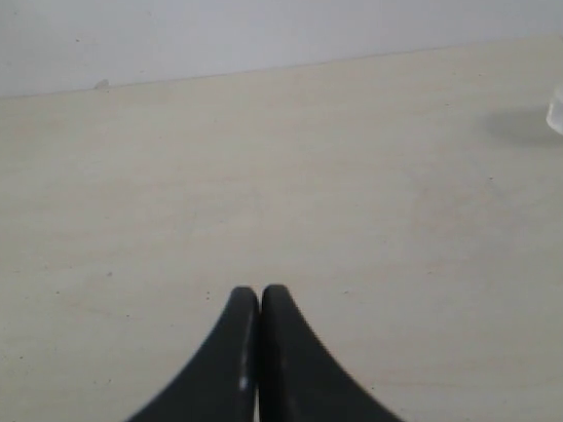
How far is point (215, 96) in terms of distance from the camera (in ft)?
1.996

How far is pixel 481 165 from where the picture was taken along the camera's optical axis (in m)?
0.440

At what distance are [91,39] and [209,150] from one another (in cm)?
25.0

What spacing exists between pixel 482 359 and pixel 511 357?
0.051 feet

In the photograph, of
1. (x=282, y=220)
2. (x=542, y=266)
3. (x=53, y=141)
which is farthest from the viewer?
(x=53, y=141)

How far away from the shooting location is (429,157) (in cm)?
45.8

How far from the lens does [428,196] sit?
1.358 feet

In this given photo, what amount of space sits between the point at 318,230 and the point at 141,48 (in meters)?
0.381

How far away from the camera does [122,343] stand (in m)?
0.330

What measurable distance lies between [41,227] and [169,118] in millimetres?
198

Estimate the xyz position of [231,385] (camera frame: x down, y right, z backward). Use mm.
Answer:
(26, -7, -77)

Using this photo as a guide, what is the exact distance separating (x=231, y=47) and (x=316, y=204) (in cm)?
30.5

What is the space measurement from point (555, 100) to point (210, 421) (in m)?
0.492

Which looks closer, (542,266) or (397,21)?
(542,266)

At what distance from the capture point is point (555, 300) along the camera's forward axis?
1.059 feet

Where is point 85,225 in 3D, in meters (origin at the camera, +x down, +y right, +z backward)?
(0.012, -0.169, -0.433)

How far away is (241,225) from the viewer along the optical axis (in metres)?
0.411

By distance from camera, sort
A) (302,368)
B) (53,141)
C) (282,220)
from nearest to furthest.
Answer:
1. (302,368)
2. (282,220)
3. (53,141)

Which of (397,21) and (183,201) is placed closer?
(183,201)

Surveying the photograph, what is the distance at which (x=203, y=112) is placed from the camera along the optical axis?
22.73 inches

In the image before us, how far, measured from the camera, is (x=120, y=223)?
0.429 m

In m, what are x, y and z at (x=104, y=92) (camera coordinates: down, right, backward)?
(-0.155, -0.232, -0.651)
